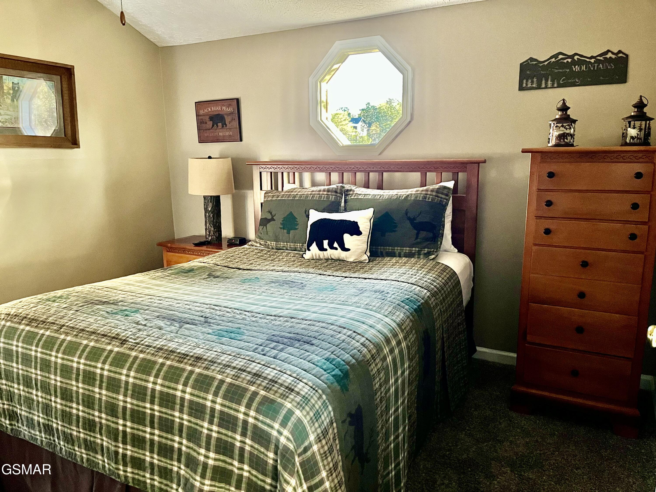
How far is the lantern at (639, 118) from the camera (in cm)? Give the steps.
Endpoints: (640, 96), (637, 145)
Real size ≈ 22.1 cm
Size in pixels = √((640 − 637)² + (145 − 96)²) = 49 px
Focal length ≈ 490 px
Depth = focal length × real size / size in pixels = 490 × 22.1 / 49 = 221.0 cm
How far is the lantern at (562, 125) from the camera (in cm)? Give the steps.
Endpoints: (563, 98), (562, 146)
Real size ≈ 22.6 cm
Size in pixels = √((563 − 562)² + (146 − 98)²) = 48 px
Depth = focal length × real size / size in pixels = 490 × 22.6 / 48 = 230.7 cm
